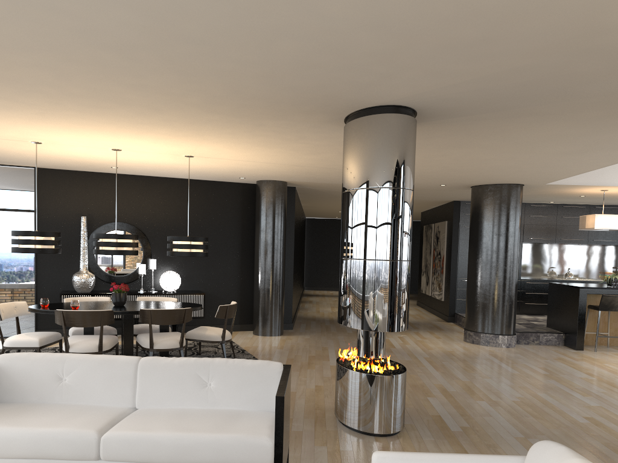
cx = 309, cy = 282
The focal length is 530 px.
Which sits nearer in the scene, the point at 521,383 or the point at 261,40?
the point at 261,40

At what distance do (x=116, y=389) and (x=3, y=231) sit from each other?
620 cm

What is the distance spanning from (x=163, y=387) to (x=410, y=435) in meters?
2.18

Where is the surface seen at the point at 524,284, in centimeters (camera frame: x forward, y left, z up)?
(1193, -482, -4)

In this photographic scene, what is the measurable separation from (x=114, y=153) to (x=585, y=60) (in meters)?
5.66

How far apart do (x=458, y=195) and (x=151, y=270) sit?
6131 millimetres

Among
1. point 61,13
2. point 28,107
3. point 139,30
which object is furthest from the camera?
point 28,107

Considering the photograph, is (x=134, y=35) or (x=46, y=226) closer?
(x=134, y=35)

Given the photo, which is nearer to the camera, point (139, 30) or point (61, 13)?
point (61, 13)

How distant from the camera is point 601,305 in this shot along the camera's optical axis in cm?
878

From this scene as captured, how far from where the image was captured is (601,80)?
354 centimetres

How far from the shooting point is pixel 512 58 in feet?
10.5

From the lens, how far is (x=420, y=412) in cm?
521

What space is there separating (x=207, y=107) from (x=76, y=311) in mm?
2861

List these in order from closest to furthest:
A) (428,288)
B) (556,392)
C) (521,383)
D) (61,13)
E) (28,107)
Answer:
(61,13) → (28,107) → (556,392) → (521,383) → (428,288)

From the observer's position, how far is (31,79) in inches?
153

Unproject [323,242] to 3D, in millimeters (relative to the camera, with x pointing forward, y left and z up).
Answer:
(20138, -536, 1531)

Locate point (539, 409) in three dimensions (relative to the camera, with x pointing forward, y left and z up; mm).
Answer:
(5430, -2347, -1291)

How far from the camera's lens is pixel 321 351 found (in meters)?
8.14

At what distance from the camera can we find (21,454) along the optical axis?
9.65 feet

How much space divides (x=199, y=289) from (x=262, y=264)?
1.26m

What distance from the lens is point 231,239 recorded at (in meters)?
9.73

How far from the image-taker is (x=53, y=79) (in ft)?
12.7
